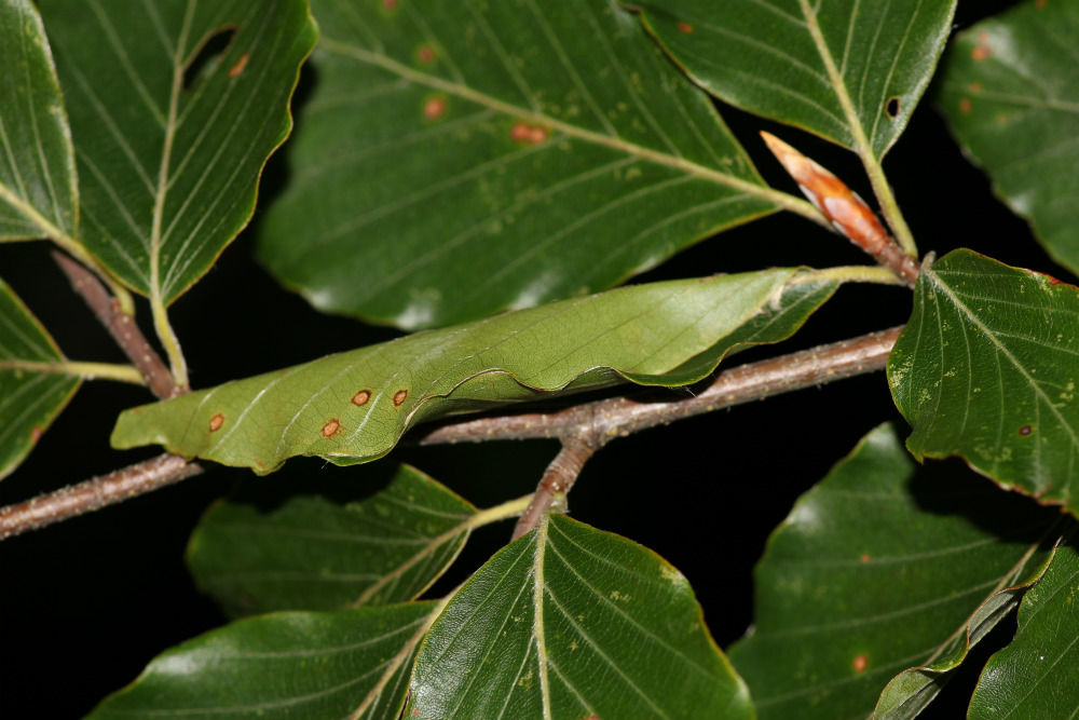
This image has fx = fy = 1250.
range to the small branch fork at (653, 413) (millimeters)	128
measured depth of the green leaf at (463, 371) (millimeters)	112
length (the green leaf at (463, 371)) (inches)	2.7
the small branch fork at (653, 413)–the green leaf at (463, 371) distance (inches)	1.0
